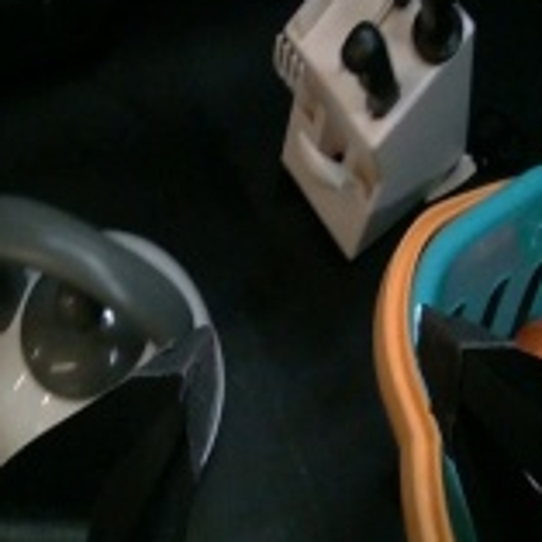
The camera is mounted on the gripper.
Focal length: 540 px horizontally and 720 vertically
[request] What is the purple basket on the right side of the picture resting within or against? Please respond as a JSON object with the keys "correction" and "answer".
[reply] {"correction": "The basket on the right is teal, not purple.", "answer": "It is resting within or against something with an orange rim."}
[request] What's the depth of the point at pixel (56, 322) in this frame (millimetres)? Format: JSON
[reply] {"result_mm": 237}
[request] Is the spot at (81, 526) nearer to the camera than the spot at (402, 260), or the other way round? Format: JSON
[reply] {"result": "spot at (81, 526)"}
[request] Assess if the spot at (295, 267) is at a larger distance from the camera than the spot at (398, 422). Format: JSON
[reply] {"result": true}
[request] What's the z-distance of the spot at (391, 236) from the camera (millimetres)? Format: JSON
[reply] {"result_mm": 365}
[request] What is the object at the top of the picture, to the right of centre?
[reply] A white block holding black-handled items
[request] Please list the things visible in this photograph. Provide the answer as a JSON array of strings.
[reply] ["white knife block with black-handled items", "teal basket", "orange rim or container around the basket", "partly visible orange-red object", "white round container or lidded vessel with a grey handle-like part", "black gripper fingers", "dark surface"]
